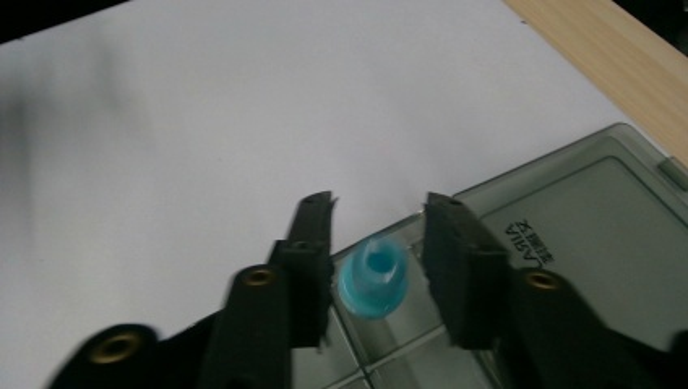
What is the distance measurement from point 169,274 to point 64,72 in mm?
213

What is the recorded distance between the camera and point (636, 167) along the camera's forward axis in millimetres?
203

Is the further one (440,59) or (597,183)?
(440,59)

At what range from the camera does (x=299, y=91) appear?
10.25 inches

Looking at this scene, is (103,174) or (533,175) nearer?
(533,175)

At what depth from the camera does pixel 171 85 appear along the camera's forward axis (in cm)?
27.4

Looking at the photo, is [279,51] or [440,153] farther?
[279,51]

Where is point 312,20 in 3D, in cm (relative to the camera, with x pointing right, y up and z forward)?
(-2.5, 14.6, 29.2)

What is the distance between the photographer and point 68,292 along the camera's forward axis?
209 mm

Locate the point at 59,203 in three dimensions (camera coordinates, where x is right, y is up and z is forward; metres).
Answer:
(-0.192, -0.005, 0.237)

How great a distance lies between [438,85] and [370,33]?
7.4cm

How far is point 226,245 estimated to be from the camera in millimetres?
214

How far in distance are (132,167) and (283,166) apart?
10.8 centimetres

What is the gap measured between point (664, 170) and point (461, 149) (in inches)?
4.44

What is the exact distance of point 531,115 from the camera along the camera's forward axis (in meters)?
0.233

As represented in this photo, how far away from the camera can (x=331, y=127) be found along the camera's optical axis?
0.244 meters

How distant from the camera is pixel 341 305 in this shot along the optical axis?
19.0 cm

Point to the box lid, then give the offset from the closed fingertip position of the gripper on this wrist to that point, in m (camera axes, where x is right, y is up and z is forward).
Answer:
[584,219], offset (0.126, -0.005, 0.082)
